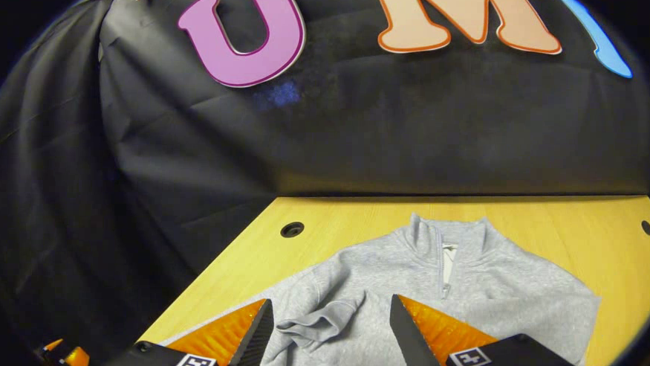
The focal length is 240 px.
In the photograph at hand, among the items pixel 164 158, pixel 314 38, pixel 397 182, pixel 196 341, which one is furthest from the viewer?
pixel 164 158

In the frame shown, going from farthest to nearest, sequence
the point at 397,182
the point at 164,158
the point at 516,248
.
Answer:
the point at 164,158
the point at 397,182
the point at 516,248

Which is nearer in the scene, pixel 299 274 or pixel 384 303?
pixel 384 303

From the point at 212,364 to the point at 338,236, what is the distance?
41.0 cm

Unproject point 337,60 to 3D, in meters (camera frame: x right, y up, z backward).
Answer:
(0.022, 0.254, -0.382)

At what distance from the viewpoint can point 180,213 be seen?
68.2cm

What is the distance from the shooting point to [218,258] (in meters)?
0.494

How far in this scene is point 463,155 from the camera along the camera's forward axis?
0.402 meters

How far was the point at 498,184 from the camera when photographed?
392 millimetres

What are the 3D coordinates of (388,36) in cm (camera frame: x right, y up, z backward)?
(10.7, 28.9, -32.8)

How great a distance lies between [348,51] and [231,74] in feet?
0.817

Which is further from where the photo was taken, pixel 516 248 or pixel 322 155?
pixel 322 155

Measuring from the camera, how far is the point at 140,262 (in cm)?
59.0

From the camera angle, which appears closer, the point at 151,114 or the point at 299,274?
the point at 299,274

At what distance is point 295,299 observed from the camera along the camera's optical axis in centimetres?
29.1

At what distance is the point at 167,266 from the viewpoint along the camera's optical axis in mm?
694

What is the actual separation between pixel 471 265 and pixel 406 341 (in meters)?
0.264

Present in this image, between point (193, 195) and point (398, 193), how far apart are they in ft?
1.922

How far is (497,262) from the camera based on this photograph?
260 mm

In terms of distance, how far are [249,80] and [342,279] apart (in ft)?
1.512

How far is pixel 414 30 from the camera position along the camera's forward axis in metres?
0.306

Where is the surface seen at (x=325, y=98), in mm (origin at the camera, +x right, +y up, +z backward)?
(0, 185, -434)

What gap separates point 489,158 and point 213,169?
2.195 ft
